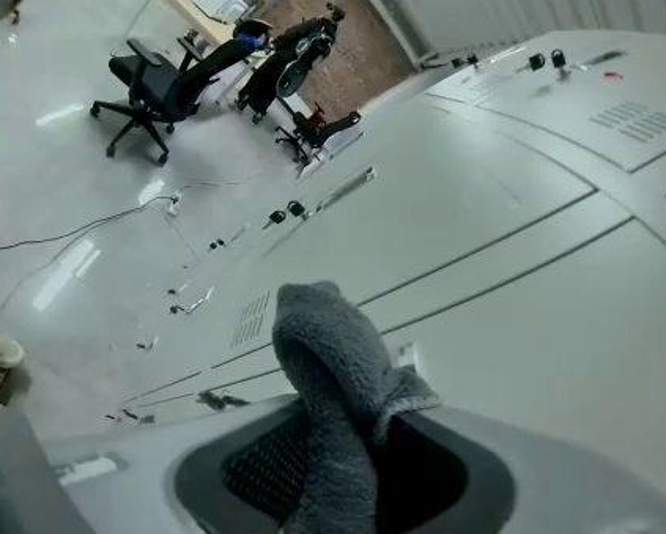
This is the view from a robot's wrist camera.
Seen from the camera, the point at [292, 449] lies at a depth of 8 centimeters.
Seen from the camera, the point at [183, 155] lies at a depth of 167 centimeters.
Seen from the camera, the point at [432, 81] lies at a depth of 292 centimeters.
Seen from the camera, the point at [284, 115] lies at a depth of 358 centimeters.
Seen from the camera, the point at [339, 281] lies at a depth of 22 centimeters.
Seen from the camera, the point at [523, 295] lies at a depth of 10 centimeters.
